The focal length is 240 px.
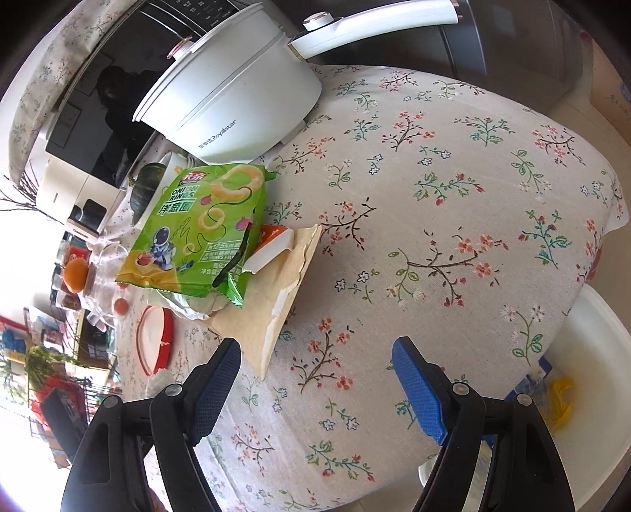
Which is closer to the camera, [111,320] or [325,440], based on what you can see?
[325,440]

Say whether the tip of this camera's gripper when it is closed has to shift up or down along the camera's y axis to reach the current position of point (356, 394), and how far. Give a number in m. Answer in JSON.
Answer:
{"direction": "down", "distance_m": 0.041}

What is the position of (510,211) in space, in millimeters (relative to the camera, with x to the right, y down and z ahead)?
(131, -45, 123)

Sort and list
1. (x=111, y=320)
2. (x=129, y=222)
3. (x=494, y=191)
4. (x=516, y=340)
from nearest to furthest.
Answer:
(x=516, y=340), (x=494, y=191), (x=129, y=222), (x=111, y=320)

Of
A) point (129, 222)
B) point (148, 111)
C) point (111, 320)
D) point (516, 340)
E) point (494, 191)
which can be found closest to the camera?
point (516, 340)

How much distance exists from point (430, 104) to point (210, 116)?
234 millimetres

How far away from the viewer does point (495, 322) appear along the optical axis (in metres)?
0.113

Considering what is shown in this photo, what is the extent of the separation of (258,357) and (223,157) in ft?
0.825

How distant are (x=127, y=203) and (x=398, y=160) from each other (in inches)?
23.36

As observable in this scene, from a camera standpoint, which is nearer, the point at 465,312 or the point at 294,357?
the point at 465,312

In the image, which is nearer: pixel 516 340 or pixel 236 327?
pixel 516 340

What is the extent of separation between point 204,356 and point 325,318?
0.158 meters

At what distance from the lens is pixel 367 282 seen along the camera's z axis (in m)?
0.167

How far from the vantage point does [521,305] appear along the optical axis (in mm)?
106

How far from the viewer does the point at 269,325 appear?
0.170 m

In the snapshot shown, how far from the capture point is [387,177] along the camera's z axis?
0.604 ft

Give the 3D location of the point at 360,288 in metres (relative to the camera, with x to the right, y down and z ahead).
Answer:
(0.030, 0.008, 0.169)

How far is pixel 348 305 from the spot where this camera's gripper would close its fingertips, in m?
0.049

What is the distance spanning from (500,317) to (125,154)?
2.015 feet

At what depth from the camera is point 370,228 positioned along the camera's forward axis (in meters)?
0.179

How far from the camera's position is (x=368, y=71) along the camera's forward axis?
0.247 metres

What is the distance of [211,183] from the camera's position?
0.239 metres

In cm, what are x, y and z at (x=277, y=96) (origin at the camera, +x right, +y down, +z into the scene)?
(-4.5, -20.6, 21.8)

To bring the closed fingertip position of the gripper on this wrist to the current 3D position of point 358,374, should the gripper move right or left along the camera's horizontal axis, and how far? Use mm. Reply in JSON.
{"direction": "right", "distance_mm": 26}

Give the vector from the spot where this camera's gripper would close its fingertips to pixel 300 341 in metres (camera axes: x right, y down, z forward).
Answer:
(-0.014, 0.013, 0.052)

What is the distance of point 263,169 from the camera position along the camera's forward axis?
0.251 meters

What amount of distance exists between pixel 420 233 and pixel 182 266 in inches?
7.81
